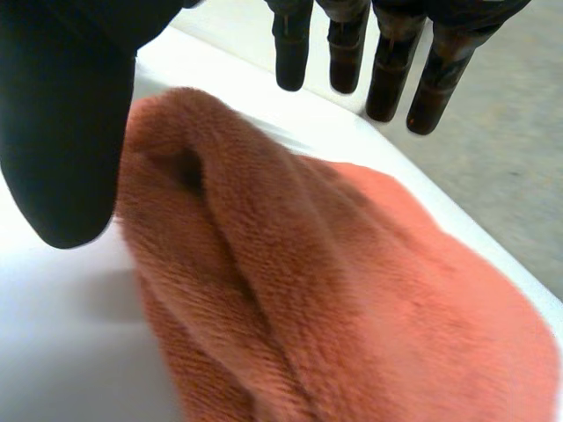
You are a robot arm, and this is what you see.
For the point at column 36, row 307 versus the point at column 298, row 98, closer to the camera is the point at column 36, row 307.
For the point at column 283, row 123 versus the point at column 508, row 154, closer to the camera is the point at column 283, row 123.
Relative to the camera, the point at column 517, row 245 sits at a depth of 0.562 meters.
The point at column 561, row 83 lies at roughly 0.546 meters from the camera.
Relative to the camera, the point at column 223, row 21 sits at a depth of 0.541 meters.
